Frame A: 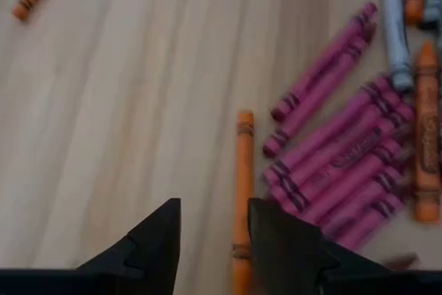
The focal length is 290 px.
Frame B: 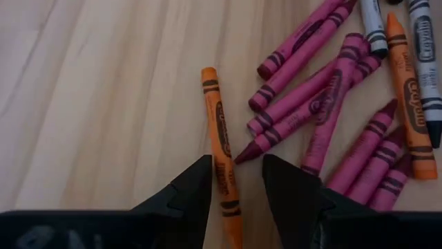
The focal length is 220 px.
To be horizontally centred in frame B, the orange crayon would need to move left.
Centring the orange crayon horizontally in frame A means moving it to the left.
